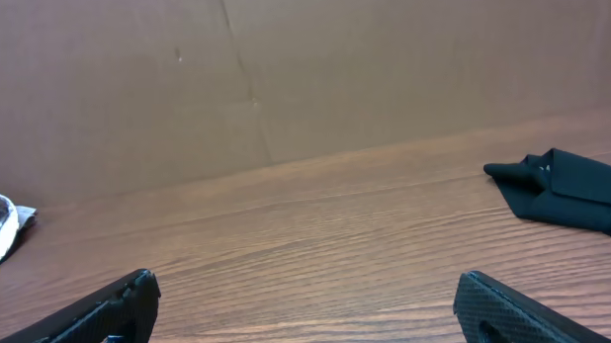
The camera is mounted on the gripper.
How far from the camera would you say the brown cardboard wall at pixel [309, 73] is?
around 562 millimetres
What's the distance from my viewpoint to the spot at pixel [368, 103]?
around 584 millimetres
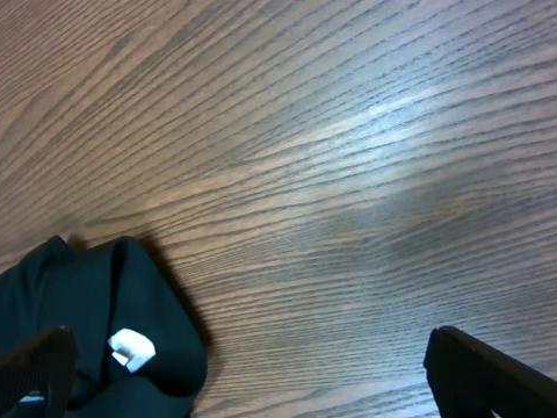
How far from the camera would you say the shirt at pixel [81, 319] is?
around 271 millimetres
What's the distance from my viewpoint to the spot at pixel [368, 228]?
around 233 millimetres
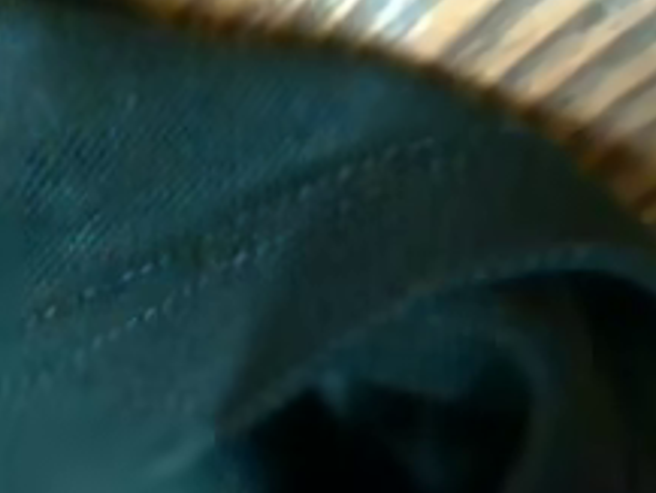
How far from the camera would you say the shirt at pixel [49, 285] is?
around 103 millimetres
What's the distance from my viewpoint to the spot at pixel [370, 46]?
around 96 millimetres
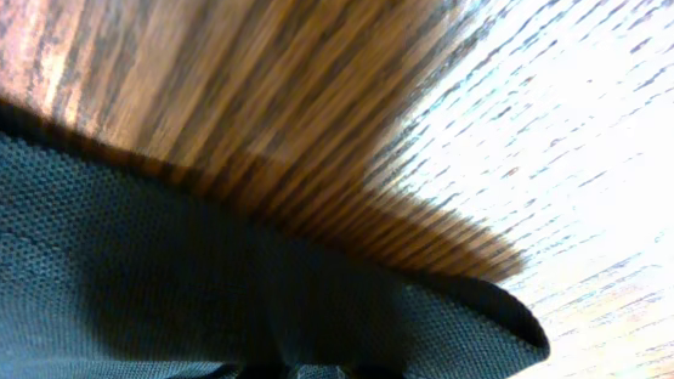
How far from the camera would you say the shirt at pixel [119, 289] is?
around 76 millimetres
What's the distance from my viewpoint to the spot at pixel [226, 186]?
around 69 millimetres
